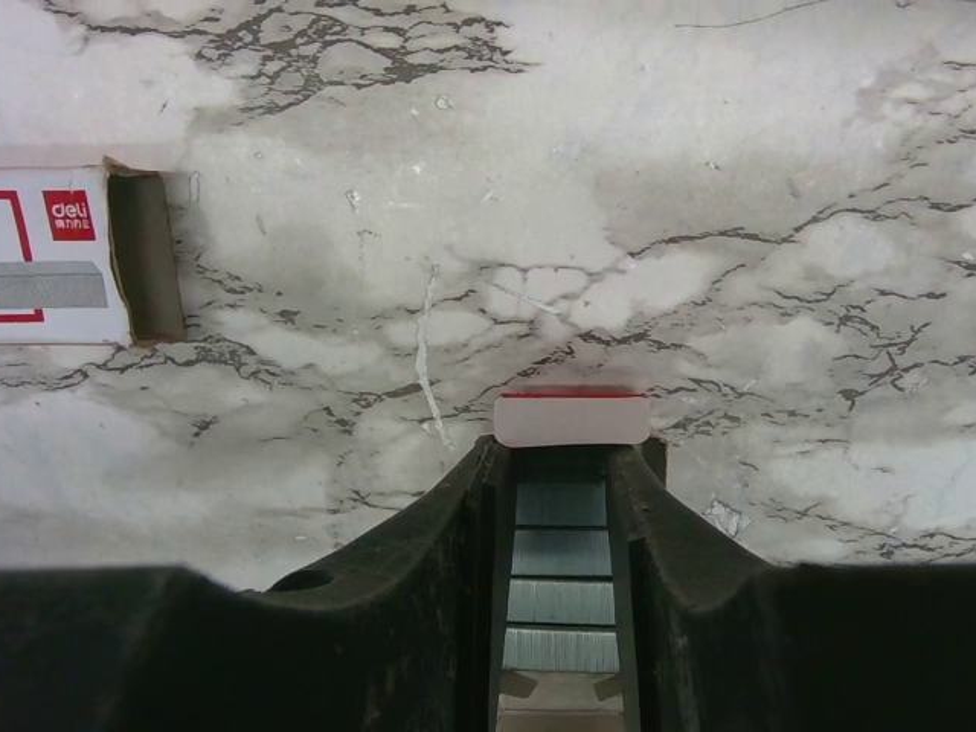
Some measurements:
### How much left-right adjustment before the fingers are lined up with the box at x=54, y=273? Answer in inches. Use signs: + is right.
-4.1

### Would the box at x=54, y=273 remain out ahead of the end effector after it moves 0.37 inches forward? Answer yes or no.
yes

